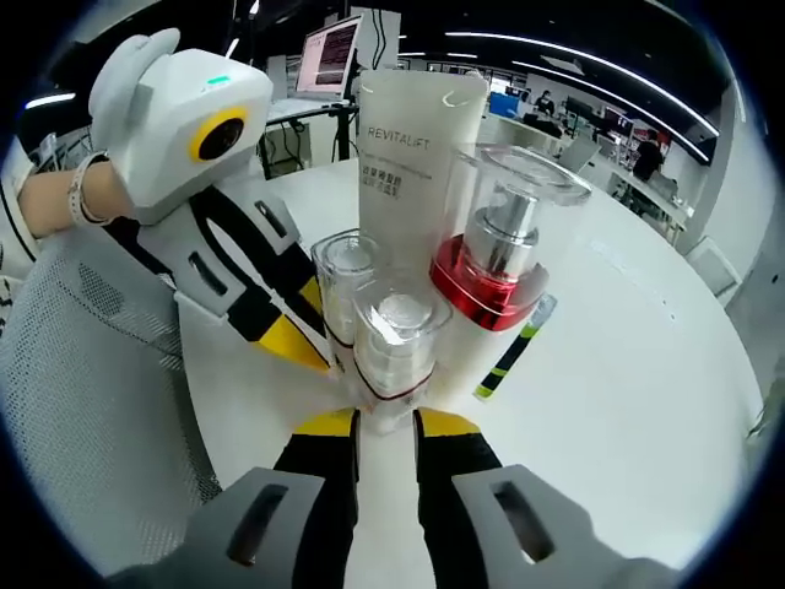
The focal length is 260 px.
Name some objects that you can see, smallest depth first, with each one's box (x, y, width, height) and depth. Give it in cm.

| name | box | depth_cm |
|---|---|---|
| red white pump bottle | [431, 145, 160, 262] | 7.5 |
| white cosmetic tube | [357, 70, 130, 206] | 7.7 |
| clear plastic bottle | [354, 271, 97, 162] | 8.3 |
| clear plastic bottle | [312, 229, 74, 160] | 9.6 |
| black green marker | [475, 293, 82, 107] | 24.9 |

